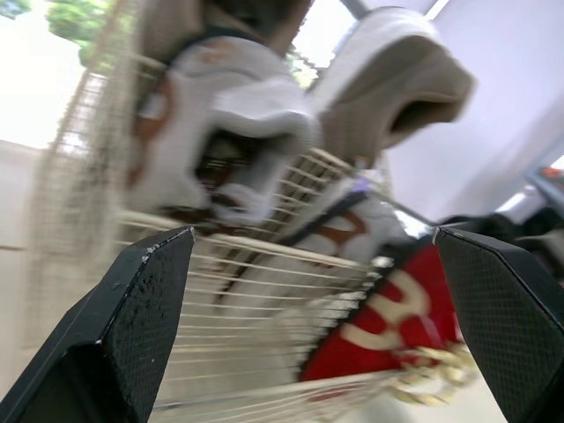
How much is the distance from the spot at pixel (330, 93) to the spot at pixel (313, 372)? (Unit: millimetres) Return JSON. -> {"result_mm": 210}
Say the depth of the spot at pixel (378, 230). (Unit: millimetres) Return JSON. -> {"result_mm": 253}
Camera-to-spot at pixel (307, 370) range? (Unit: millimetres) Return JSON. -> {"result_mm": 261}
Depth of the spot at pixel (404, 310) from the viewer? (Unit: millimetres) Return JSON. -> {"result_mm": 232}
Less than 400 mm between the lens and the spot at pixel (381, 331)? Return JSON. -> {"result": true}
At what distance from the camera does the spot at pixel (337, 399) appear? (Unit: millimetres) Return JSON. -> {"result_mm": 259}
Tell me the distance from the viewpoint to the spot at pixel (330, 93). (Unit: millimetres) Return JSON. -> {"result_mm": 266}
